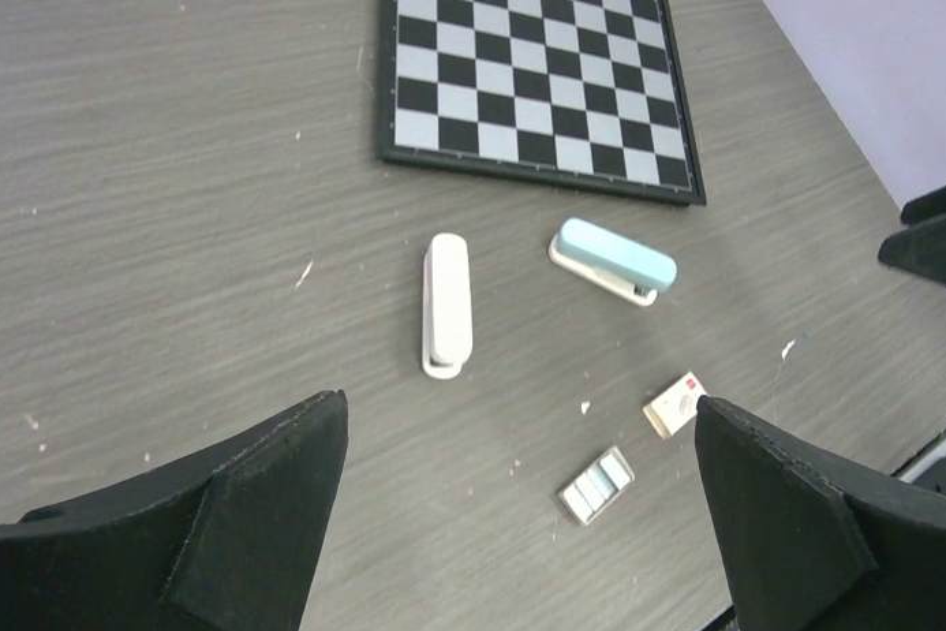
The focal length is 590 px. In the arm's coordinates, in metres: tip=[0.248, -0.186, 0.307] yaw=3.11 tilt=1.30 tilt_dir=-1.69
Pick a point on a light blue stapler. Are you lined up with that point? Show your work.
Light blue stapler: at (595, 253)
Spot straight below the gripper: (383, 520)
Offset right in the picture: about 0.145 m
Offset up in the picture: about 0.213 m
Picture right, in the arm's axes = (cos(yaw), sin(yaw)) = (cos(3.11), sin(3.11)) = (-1.000, 0.032)
Picture up, in the arm's axes = (-sin(yaw), cos(yaw)) = (-0.032, -1.000)
Move = offset right * picture right + offset up * picture up = 0.145 * (-1.000, 0.032) + 0.213 * (-0.032, -1.000) = (-0.152, -0.208) m
Target = tip + move = (0.248, -0.186) + (-0.152, -0.208) = (0.096, -0.394) m
Length of the move = sqrt((-0.152)^2 + (-0.208)^2) = 0.258 m
Lined up (within 0.02 m)? 0.258 >= 0.02, so no
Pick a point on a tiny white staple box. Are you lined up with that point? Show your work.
Tiny white staple box: at (672, 409)
Spot straight below the gripper: (383, 520)
Offset right in the picture: about 0.225 m
Offset up in the picture: about 0.096 m
Picture right, in the arm's axes = (cos(yaw), sin(yaw)) = (cos(3.11), sin(3.11)) = (-1.000, 0.032)
Picture up, in the arm's axes = (-sin(yaw), cos(yaw)) = (-0.032, -1.000)
Move = offset right * picture right + offset up * picture up = 0.225 * (-1.000, 0.032) + 0.096 * (-0.032, -1.000) = (-0.228, -0.089) m
Target = tip + move = (0.248, -0.186) + (-0.228, -0.089) = (0.020, -0.275) m
Length of the move = sqrt((-0.228)^2 + (-0.089)^2) = 0.245 m
Lined up (within 0.02 m)? 0.245 >= 0.02, so no
